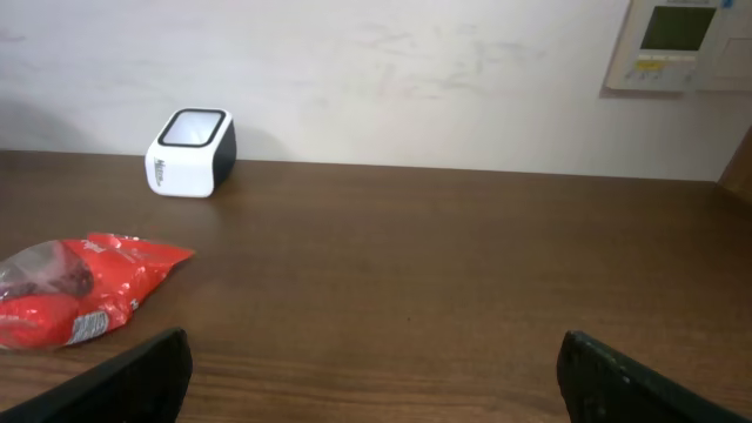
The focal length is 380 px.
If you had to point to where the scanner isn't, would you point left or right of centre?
Right
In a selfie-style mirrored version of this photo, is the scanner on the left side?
No
